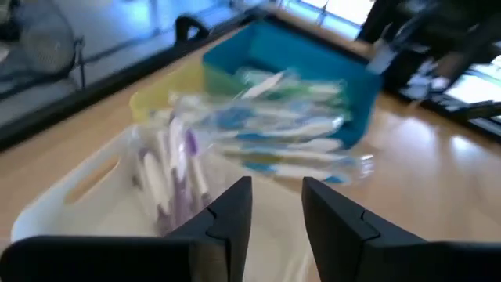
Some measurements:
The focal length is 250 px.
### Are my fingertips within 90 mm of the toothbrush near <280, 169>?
no

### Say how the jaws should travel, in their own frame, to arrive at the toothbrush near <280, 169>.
right 17 mm, down 54 mm, forward 130 mm

